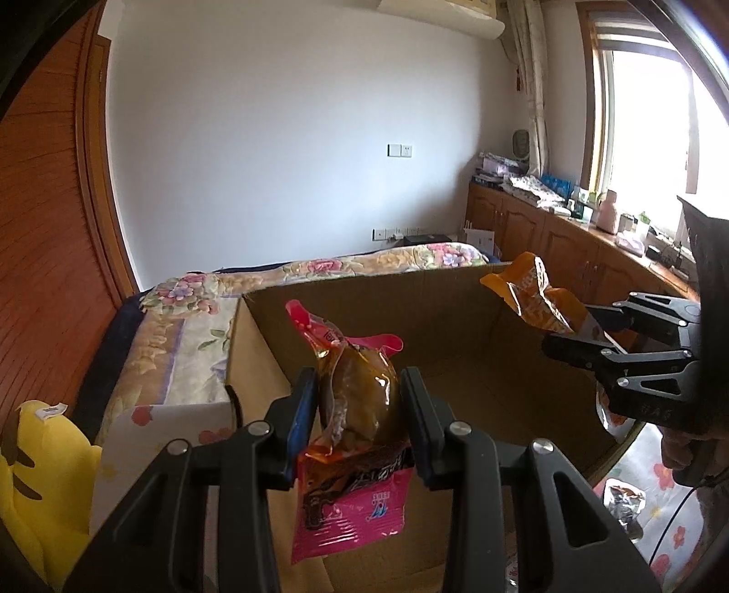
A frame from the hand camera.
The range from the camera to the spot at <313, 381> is 11 cm.
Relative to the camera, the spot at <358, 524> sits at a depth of 9 cm.
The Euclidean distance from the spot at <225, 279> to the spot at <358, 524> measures 103 cm.
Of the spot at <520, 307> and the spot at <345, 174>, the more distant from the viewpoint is the spot at <345, 174>.
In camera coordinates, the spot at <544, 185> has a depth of 139 cm.
